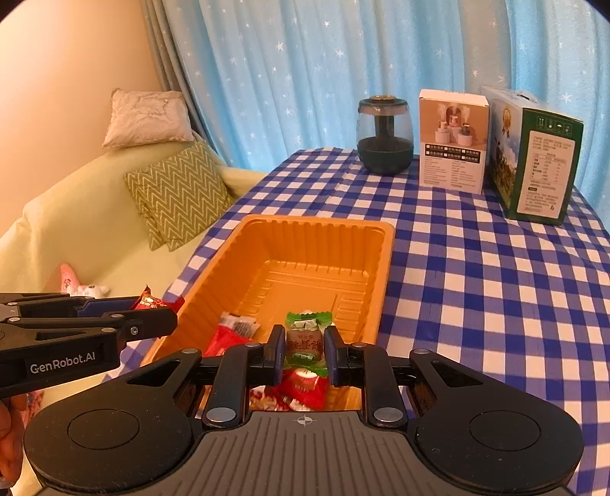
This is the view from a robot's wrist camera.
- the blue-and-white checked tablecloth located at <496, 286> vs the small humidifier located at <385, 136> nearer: the blue-and-white checked tablecloth
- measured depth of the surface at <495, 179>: 18.3 in
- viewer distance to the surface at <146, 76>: 45.5 in
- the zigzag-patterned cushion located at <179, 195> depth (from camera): 43.5 in
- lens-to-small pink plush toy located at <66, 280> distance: 35.8 in
